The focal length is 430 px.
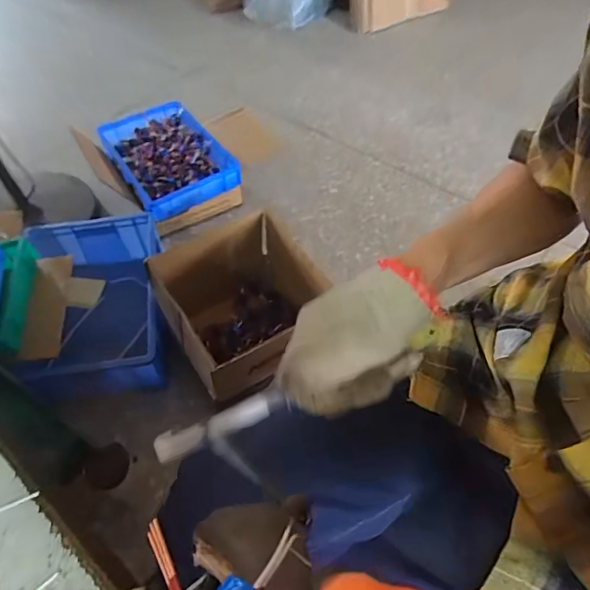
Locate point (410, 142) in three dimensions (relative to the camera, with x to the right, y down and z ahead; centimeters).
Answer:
(43.2, -57.0, 167.7)

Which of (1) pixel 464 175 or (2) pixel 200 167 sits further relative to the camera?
(1) pixel 464 175

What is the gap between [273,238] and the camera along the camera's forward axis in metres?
1.132

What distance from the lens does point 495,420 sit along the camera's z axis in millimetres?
390

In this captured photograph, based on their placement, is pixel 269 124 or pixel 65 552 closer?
pixel 65 552

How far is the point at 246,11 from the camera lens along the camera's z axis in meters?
1.955

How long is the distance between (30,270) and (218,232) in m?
0.472

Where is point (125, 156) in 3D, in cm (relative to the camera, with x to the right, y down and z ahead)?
(-50.4, -41.0, 128.6)

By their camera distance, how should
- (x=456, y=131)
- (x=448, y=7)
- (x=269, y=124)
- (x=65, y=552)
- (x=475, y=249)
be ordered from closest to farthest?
(x=65, y=552), (x=475, y=249), (x=269, y=124), (x=456, y=131), (x=448, y=7)

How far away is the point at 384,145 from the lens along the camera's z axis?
5.403 ft

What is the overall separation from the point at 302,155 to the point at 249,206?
282mm

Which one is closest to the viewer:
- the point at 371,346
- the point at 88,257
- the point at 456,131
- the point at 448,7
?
the point at 371,346

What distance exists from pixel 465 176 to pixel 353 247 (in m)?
0.511

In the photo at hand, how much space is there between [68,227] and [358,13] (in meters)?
1.629

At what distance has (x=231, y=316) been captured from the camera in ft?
3.638

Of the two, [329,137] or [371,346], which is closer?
[371,346]

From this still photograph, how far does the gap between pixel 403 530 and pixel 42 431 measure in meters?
0.634

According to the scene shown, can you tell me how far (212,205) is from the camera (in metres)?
1.332

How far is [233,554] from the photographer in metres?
0.161

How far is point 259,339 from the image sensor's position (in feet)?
3.532

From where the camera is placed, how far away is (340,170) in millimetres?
1534

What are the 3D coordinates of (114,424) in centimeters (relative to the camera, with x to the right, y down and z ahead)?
(-37.8, 27.1, 86.8)

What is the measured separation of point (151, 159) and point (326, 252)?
0.589 metres
